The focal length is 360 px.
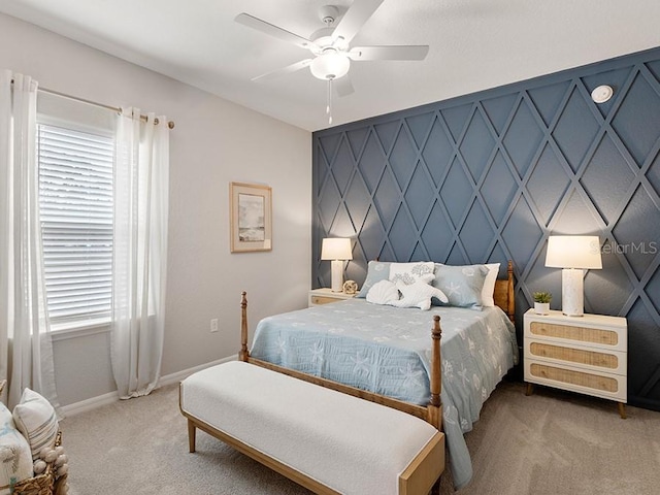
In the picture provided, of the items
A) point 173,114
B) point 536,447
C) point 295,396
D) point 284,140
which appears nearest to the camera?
point 295,396

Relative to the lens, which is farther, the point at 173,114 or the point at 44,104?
the point at 173,114

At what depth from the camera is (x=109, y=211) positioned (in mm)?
2826

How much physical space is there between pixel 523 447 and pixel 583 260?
4.72 feet

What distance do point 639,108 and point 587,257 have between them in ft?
4.06

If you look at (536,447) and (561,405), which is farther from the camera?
(561,405)

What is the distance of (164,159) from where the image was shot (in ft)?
10.1

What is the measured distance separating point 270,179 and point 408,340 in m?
2.78

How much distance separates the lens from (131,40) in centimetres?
262

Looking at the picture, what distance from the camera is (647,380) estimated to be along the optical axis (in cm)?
278

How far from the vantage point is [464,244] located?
3.65 m

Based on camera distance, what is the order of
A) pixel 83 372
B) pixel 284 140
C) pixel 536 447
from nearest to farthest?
pixel 536 447
pixel 83 372
pixel 284 140

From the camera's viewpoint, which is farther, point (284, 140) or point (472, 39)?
point (284, 140)

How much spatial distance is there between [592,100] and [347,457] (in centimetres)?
330

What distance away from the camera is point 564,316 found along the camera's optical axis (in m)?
2.86

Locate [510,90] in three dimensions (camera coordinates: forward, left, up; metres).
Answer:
(3.34, -1.68, 1.46)

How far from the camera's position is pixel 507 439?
7.59 feet

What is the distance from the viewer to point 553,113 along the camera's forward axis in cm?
315

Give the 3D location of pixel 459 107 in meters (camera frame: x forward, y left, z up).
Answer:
(3.66, -1.31, 1.42)

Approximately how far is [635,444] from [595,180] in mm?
1941

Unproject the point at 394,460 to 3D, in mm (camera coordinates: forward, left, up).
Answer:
(1390, -248, -821)

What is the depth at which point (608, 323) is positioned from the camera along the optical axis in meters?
2.63

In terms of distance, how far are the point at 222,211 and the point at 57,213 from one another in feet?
4.62
